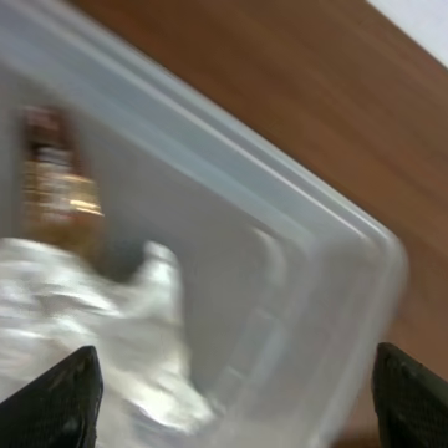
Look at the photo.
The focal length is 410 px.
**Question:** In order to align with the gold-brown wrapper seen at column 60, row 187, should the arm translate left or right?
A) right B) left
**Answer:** B) left

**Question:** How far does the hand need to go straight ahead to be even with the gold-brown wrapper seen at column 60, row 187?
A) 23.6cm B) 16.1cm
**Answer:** B) 16.1cm

